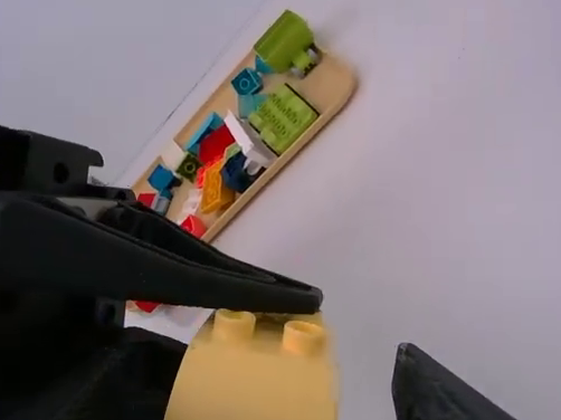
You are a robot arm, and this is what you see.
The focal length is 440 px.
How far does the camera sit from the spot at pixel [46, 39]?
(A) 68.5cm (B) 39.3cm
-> (A)
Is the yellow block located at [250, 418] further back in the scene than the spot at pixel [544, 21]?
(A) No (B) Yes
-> (A)
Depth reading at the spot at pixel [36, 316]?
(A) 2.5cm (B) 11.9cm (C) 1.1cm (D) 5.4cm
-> (B)
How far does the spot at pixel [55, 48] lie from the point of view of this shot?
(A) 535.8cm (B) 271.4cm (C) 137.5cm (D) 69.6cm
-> (D)
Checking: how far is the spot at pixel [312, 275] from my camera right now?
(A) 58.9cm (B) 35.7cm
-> (B)
